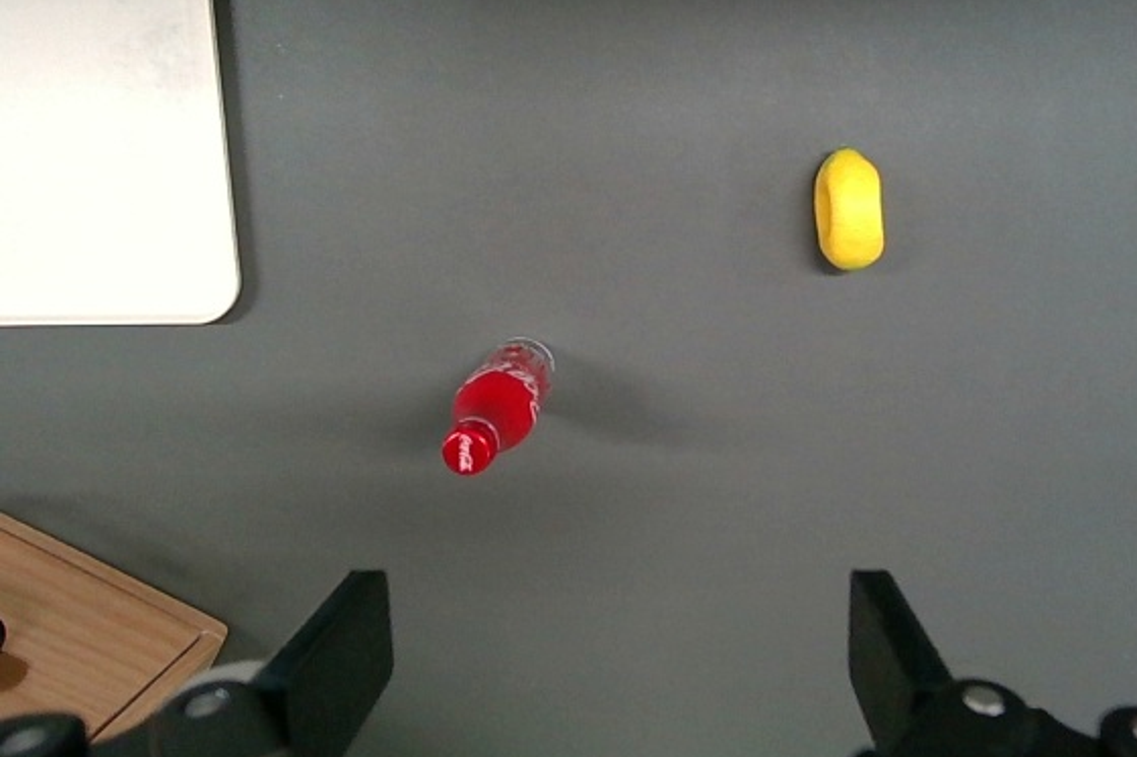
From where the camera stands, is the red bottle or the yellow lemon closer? The red bottle.
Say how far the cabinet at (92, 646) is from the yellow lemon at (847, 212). 24.6 inches.
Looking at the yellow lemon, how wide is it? 2.0 inches.
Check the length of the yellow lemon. 3.5 inches.
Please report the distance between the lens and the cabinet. 22.0 inches.
